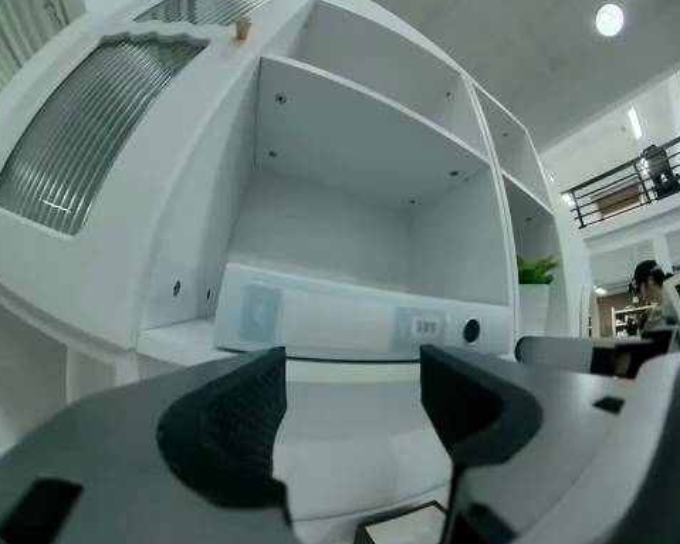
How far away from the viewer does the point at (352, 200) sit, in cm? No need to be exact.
47 cm
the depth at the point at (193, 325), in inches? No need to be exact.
8 in
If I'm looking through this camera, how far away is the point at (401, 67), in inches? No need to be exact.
15 in
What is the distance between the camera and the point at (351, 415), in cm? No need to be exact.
41 cm
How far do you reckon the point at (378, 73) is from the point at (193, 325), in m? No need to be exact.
0.66 m
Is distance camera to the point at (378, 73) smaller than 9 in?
no
